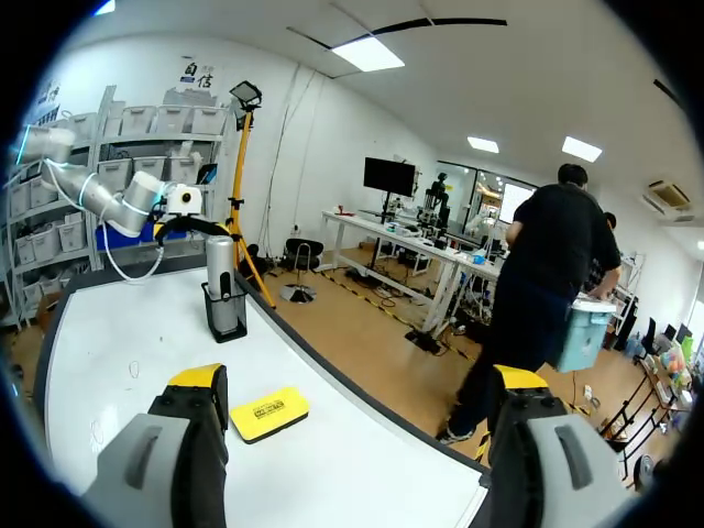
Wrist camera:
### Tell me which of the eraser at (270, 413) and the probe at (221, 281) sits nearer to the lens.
eraser

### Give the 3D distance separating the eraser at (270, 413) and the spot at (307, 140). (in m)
3.05

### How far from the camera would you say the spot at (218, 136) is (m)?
1.40

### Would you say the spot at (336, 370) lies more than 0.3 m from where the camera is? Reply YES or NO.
YES

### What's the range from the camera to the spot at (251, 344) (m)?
0.40

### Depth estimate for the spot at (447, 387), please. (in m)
1.36

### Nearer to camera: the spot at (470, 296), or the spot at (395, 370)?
spot at (395, 370)

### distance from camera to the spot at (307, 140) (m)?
2.61

